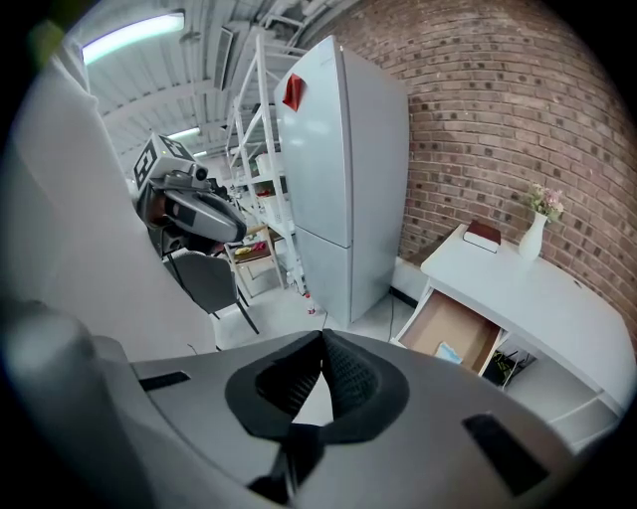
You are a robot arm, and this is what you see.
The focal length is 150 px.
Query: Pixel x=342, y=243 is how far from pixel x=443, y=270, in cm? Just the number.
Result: 42.6
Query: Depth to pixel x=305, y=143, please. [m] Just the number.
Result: 0.619
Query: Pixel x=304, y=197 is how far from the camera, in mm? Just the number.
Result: 822
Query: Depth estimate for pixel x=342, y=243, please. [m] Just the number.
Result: 0.700
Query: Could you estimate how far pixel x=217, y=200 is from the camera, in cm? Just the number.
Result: 19.7
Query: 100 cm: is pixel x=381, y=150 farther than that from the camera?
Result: no
